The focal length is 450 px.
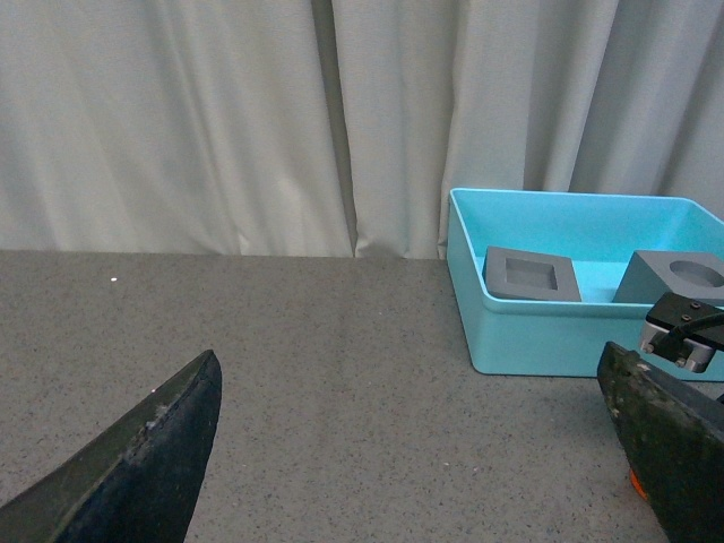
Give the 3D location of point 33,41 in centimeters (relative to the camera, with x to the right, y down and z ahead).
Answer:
(-36.1, -26.1, 49.3)

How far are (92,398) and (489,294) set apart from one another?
0.393 metres

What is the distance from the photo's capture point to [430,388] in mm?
447

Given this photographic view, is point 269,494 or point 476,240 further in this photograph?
point 476,240

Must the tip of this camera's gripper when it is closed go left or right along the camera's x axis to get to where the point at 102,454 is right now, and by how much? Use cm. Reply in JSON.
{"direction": "left", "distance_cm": 4.9}

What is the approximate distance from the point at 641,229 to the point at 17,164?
83.8 centimetres

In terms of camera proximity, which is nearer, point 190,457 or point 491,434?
point 190,457

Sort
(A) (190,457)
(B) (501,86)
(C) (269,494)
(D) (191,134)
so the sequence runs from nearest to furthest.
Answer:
1. (A) (190,457)
2. (C) (269,494)
3. (B) (501,86)
4. (D) (191,134)

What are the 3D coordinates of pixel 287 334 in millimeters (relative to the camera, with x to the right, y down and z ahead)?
(-83, 63, 510)

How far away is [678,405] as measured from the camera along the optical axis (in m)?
0.078

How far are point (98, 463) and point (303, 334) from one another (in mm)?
448

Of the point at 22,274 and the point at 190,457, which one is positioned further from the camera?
the point at 22,274

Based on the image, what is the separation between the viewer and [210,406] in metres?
0.091

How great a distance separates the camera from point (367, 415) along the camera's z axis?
0.418 metres

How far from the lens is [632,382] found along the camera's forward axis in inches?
3.46

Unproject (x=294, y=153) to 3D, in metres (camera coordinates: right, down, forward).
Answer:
(-0.084, -0.157, 0.568)

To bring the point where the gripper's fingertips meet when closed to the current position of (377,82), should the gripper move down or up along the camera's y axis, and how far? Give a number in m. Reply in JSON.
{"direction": "up", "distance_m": 0.234}

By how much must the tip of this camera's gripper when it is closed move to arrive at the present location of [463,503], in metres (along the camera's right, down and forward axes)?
(0.069, 0.157, 0.248)

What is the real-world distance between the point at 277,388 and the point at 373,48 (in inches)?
14.40

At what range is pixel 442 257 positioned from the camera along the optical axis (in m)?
0.663

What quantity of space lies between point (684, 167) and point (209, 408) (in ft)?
2.400

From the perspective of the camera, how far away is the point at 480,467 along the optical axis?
0.376 metres

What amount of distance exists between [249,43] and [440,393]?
431 mm

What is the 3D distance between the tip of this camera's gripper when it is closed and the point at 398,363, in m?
0.380

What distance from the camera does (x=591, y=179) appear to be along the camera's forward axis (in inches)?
24.23

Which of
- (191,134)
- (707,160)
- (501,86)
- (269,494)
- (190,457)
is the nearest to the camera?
(190,457)

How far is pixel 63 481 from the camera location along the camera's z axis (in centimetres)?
6.2
